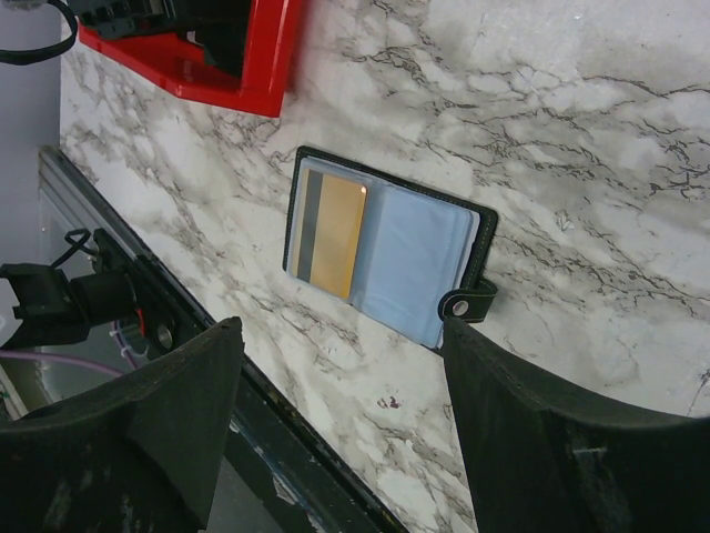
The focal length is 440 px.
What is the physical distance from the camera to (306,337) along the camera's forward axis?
37.7cm

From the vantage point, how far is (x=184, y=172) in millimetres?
434

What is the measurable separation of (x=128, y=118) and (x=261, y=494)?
1.451 feet

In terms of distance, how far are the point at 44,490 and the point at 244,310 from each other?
0.374 meters

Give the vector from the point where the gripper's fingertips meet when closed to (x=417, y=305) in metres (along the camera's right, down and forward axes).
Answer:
(0.045, 0.005, 0.140)

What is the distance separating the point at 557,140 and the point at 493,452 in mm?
184

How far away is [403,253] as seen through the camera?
11.27 inches

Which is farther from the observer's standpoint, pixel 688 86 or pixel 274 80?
pixel 274 80

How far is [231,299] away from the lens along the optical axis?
435 mm

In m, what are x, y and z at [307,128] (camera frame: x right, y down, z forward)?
(-0.038, -0.105, 0.324)

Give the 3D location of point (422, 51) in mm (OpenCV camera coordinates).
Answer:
(38, -130, 257)

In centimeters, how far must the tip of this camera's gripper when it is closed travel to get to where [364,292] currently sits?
16.5

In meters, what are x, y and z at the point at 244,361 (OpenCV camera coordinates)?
(-0.118, 0.095, 0.448)

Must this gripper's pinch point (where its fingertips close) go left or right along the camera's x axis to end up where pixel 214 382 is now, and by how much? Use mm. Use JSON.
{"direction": "left", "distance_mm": 33}

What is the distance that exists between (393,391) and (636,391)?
0.162m

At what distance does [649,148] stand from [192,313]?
0.442 m

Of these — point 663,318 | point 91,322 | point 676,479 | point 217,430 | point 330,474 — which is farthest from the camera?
point 91,322

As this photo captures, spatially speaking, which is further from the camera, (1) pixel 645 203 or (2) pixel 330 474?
(2) pixel 330 474

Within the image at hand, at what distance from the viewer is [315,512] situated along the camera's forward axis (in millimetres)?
426

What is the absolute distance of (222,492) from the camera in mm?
531

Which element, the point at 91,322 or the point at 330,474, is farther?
the point at 91,322

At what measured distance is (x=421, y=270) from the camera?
0.281 metres

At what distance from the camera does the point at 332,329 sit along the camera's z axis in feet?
1.171

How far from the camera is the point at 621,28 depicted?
0.647 ft

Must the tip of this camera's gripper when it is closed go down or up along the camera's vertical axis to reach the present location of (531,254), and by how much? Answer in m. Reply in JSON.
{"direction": "up", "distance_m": 0.028}

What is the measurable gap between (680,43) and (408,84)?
0.137 m

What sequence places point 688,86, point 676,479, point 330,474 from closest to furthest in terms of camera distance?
1. point 676,479
2. point 688,86
3. point 330,474
